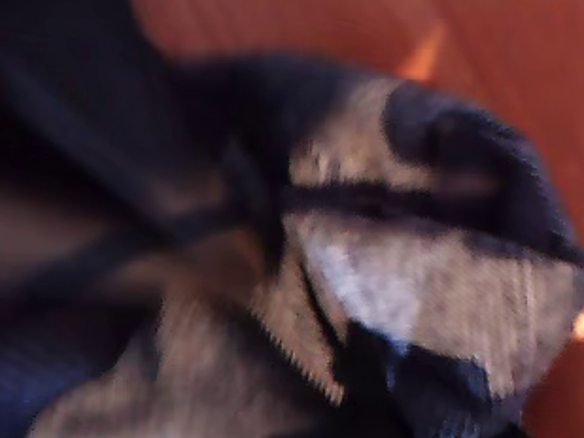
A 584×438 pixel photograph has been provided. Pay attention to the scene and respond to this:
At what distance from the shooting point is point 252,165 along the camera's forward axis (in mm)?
143

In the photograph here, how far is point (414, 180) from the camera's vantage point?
12.8cm

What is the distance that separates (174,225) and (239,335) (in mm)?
20

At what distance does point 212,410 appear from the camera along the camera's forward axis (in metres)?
0.128

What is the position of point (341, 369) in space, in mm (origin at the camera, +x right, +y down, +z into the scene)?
(7, 21, 123)

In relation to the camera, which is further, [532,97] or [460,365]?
[532,97]

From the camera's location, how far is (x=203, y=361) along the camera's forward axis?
132 millimetres

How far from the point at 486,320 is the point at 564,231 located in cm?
2.1

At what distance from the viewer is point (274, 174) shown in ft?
0.460

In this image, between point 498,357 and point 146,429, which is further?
point 146,429

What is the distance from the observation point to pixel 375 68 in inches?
5.91

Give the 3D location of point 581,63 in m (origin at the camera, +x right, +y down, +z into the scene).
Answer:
(0.045, -0.025, 0.131)

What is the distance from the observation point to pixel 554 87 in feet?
0.437

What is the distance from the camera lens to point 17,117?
0.116 meters

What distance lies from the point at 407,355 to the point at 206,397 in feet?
0.115

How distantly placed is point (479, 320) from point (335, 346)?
0.025 meters

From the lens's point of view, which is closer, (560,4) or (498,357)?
(498,357)

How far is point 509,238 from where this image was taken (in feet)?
0.383

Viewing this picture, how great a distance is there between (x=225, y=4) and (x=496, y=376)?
0.314ft

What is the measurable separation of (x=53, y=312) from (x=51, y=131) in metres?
0.034

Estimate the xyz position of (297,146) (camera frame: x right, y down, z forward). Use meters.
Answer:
(0.001, -0.012, 0.139)
